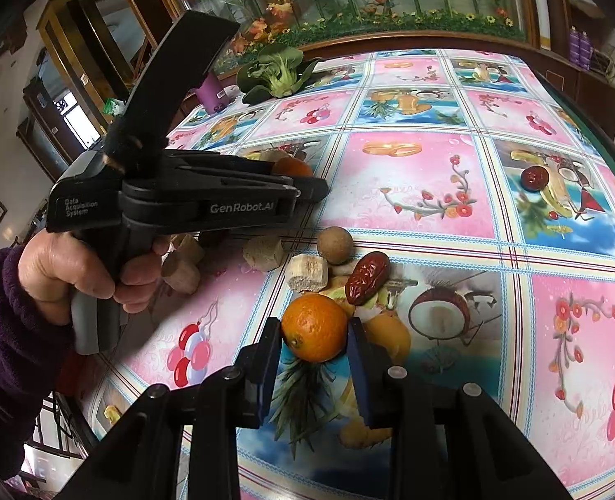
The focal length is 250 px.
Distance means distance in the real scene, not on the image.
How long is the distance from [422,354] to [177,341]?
0.15m

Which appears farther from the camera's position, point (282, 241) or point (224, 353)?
point (282, 241)

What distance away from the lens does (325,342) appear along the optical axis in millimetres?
105

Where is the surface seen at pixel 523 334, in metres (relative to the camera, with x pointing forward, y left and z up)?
(0.087, -0.109, -0.042)

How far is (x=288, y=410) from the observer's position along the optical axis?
106 mm

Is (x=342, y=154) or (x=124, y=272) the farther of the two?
(x=342, y=154)

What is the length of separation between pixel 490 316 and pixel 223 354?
0.15 meters

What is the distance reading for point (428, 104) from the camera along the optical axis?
0.788ft

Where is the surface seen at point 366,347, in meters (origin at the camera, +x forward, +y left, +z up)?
(0.092, -0.023, -0.038)

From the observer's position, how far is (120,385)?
141mm

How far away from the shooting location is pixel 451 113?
21.7cm

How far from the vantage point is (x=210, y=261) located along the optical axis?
0.19 meters

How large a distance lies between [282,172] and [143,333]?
6.69 inches

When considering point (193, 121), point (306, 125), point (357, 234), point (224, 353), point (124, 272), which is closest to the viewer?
point (124, 272)

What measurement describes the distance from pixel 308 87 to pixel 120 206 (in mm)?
420

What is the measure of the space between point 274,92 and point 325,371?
0.42 metres

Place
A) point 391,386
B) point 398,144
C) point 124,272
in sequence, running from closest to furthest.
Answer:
point 391,386 < point 124,272 < point 398,144

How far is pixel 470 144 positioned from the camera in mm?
178

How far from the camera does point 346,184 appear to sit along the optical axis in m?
0.19

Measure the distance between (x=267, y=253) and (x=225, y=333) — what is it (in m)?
0.06

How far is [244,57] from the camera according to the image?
1.05 metres

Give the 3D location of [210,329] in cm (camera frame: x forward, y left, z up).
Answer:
(15.0, 6.3, -5.1)

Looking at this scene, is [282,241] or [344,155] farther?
[344,155]
